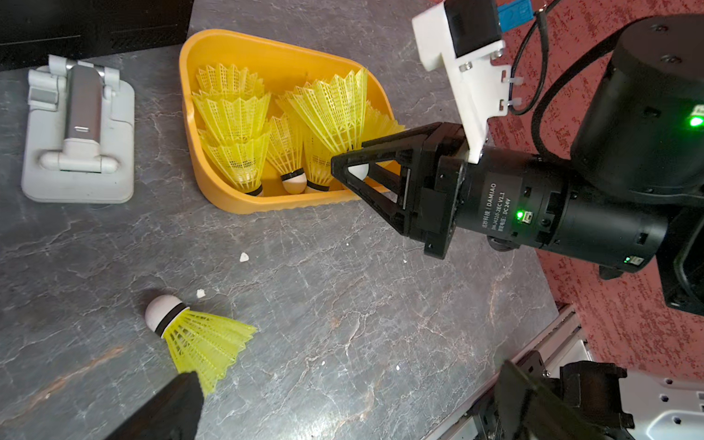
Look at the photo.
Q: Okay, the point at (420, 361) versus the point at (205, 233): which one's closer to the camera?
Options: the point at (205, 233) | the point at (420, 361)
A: the point at (205, 233)
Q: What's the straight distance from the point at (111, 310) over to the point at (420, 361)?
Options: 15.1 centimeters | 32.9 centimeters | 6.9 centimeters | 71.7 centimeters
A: 32.9 centimeters
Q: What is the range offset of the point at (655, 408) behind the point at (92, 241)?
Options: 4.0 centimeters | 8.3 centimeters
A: 8.3 centimeters
